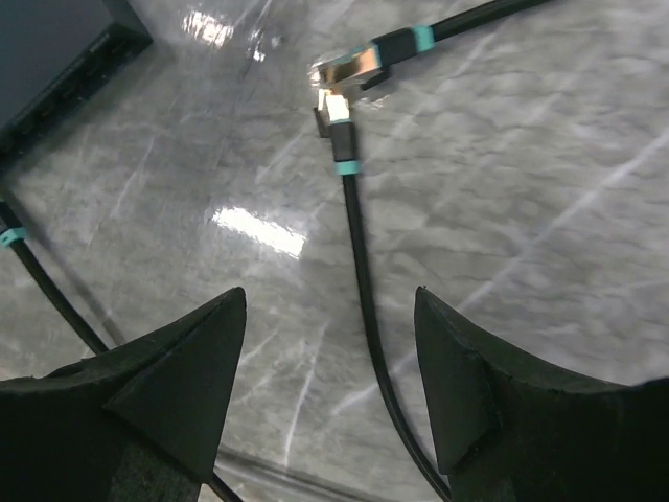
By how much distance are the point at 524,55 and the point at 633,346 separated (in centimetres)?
13.0

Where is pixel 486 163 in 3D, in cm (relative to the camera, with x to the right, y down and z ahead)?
(6.0, -3.5, 17.0)

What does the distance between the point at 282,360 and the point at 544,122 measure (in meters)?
0.16

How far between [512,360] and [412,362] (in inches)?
4.42

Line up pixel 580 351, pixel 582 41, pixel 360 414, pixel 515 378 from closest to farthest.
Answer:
pixel 515 378 < pixel 582 41 < pixel 580 351 < pixel 360 414

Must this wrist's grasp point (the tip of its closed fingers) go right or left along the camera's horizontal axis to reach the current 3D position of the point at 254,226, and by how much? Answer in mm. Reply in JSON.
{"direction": "left", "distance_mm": 36}

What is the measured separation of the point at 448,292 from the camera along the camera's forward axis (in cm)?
18.3

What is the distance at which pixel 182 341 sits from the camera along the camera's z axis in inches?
3.74

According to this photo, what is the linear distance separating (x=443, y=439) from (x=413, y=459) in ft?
0.35

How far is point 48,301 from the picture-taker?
220 mm

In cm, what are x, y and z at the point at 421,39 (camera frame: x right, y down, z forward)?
(2.9, -7.7, 15.1)

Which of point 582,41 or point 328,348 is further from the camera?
point 328,348

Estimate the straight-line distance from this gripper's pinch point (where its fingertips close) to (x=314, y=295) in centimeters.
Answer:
4.5

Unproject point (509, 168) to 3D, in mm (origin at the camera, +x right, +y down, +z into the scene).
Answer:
(69, -33, 169)

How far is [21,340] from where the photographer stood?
228 millimetres

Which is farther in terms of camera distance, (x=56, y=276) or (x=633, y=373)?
(x=56, y=276)

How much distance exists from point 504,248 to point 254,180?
0.375 feet

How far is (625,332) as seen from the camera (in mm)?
173

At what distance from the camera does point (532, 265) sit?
0.573 feet

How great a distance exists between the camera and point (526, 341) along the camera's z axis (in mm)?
181

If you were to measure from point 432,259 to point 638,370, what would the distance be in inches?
3.94

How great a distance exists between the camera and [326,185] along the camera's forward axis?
0.601 ft

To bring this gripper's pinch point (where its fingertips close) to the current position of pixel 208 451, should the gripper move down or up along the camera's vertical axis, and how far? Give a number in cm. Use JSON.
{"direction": "down", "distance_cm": 3.7}

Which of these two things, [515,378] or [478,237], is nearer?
[515,378]

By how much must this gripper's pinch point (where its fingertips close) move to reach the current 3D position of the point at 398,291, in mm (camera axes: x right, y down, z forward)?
(31, 1, 37)

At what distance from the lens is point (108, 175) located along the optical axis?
20.0cm

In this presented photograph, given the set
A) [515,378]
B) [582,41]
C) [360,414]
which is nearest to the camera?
[515,378]
